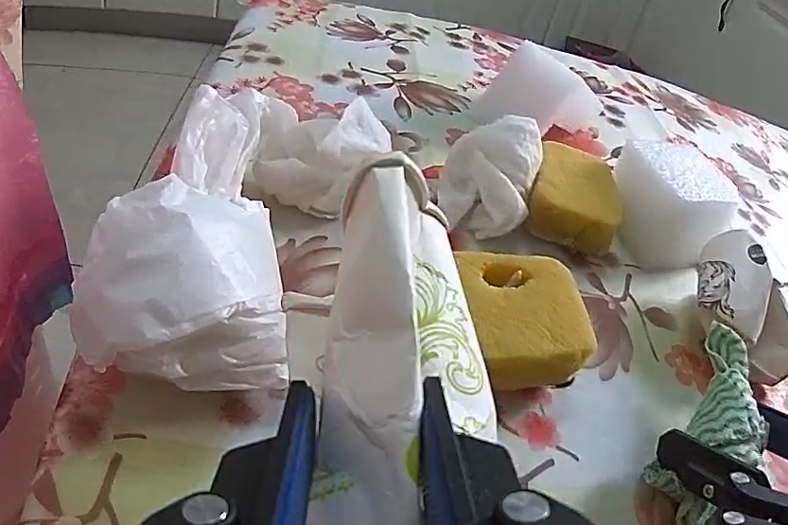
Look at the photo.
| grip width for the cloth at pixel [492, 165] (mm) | 47 |
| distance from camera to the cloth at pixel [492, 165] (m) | 0.290 |
